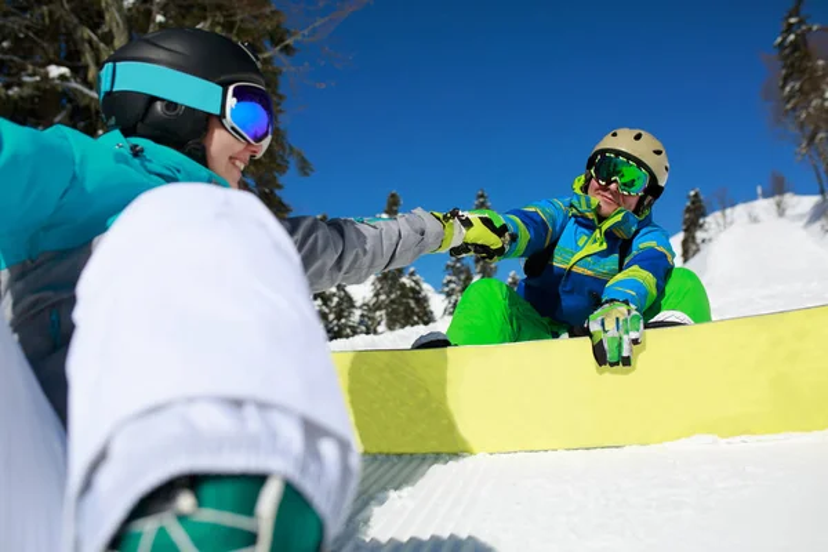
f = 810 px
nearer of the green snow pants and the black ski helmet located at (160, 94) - The black ski helmet.
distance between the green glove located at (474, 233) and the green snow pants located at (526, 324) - 0.53 meters.
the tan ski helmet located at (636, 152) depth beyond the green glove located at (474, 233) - 0.37 meters.
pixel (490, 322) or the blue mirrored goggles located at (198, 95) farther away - Pixel (490, 322).
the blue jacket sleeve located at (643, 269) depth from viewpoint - 2.25 meters.
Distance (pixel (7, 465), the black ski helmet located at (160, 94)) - 0.73 meters.
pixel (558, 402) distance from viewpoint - 2.00 meters.
